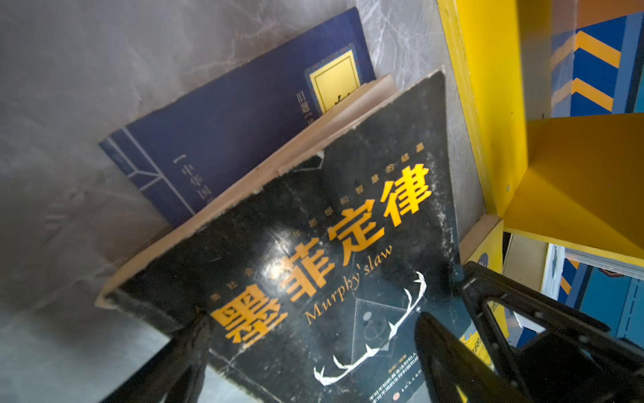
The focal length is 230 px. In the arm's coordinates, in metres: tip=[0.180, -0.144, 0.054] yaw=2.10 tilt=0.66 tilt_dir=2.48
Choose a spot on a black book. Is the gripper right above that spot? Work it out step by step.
Black book: at (316, 259)
Where the gripper would land: (291, 305)
Gap right in the picture ~ 0.010 m
Gap up in the picture ~ 0.022 m
Picture right, in the arm's axes = (cos(yaw), sin(yaw)) = (cos(2.10), sin(2.10)) = (-0.505, 0.863)
Picture up, in the arm's axes = (-sin(yaw), cos(yaw)) = (-0.863, -0.505)
Move = gap right * picture right + gap up * picture up = 0.010 * (-0.505, 0.863) + 0.022 * (-0.863, -0.505) = (-0.024, -0.002) m
New position = tip + move = (0.180, -0.144) + (-0.024, -0.002) = (0.156, -0.146) m
Length of the move = sqrt((-0.024)**2 + (-0.002)**2) = 0.024 m
Lined up (within 0.02 m)? 0.024 >= 0.02, so no
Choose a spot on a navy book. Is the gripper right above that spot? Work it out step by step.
Navy book: at (184, 151)
Where the gripper would land: (291, 305)
Gap right in the picture ~ -0.033 m
Gap up in the picture ~ 0.067 m
Picture right, in the arm's axes = (cos(yaw), sin(yaw)) = (cos(2.10), sin(2.10)) = (-0.505, 0.863)
Picture up, in the arm's axes = (-sin(yaw), cos(yaw)) = (-0.863, -0.505)
Move = gap right * picture right + gap up * picture up = -0.033 * (-0.505, 0.863) + 0.067 * (-0.863, -0.505) = (-0.041, -0.062) m
New position = tip + move = (0.180, -0.144) + (-0.041, -0.062) = (0.139, -0.206) m
Length of the move = sqrt((-0.041)**2 + (-0.062)**2) = 0.074 m
Lined up (within 0.02 m)? 0.074 >= 0.02, so no
